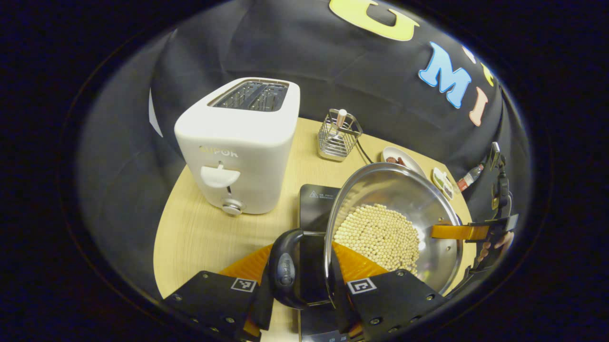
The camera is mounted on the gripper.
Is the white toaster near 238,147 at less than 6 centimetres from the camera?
no

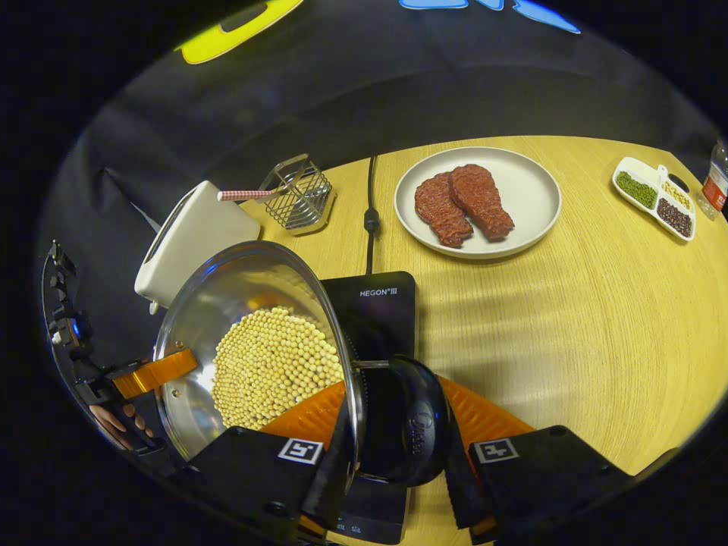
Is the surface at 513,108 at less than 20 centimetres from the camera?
no

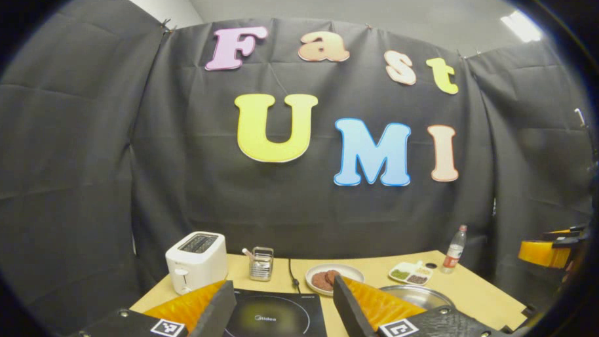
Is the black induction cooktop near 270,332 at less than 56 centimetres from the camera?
yes

